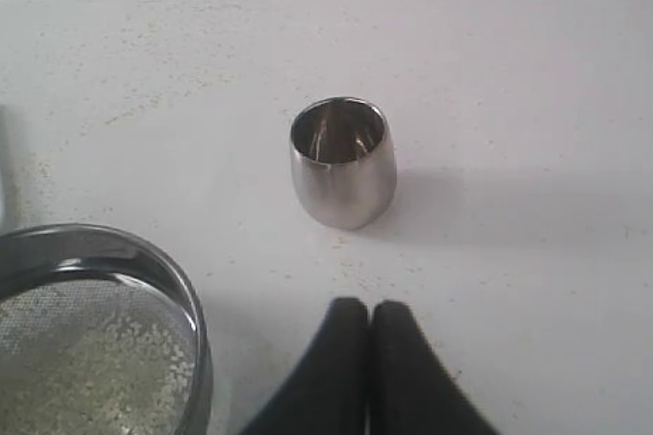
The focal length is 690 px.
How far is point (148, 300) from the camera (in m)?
0.458
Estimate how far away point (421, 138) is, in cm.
55.3
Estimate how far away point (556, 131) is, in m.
0.546
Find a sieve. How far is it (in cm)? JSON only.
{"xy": [66, 362], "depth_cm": 43.2}
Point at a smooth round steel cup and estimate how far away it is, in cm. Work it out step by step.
Location: (341, 147)
Edge pixels: (340, 97), (347, 228)
Apparent span = √((347 - 340)² + (228 - 97)²) = 131 px
Real span ≈ 9.3 cm
Depth = focal length × real span / apparent span = 690 × 9.3 / 131 = 49.0 cm
